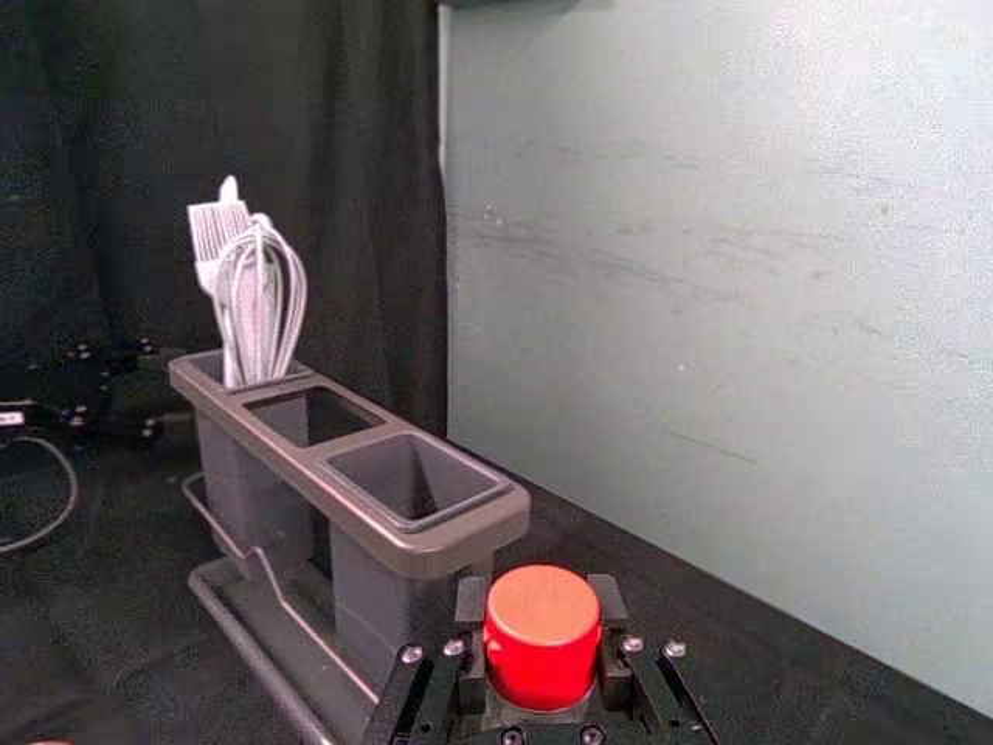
Please check if the red cap at (543, 609)'s width goes beyond 5 centimetres.
Nope.
